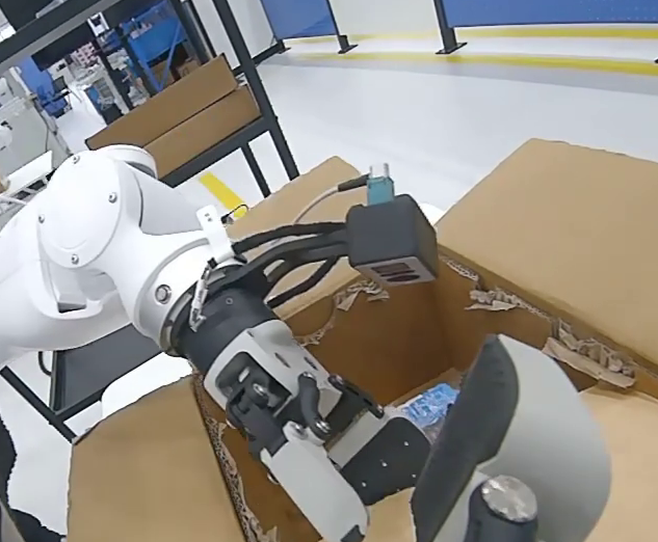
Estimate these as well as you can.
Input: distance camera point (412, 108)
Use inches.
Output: Approximately 105.9 in.
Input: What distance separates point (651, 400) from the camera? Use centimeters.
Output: 28.8 cm from the camera.
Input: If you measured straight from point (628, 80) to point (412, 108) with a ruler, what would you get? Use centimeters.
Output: It's about 92.3 cm.
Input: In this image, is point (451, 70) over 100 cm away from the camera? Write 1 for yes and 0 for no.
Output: 1
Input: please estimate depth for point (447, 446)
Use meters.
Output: About 0.093 m.
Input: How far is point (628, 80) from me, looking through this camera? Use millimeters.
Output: Roughly 2152 mm.
